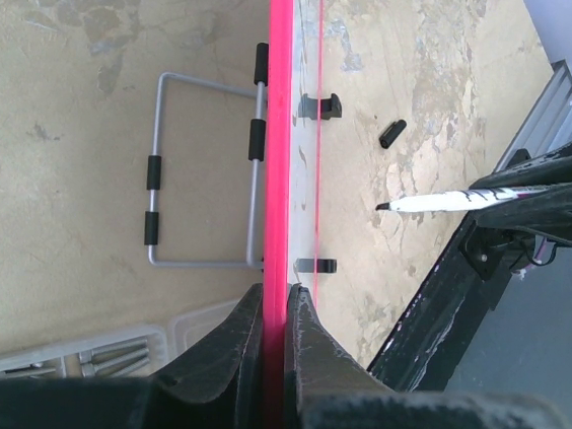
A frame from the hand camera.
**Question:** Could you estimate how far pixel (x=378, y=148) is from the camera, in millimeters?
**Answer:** about 476 mm

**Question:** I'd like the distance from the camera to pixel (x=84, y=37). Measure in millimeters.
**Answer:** about 324 mm

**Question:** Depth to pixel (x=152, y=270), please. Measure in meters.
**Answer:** about 0.345 m

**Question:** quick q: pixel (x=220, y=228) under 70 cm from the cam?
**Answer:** yes

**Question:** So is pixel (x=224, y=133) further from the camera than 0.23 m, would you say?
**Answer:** yes

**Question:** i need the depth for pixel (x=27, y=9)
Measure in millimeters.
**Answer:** about 305 mm

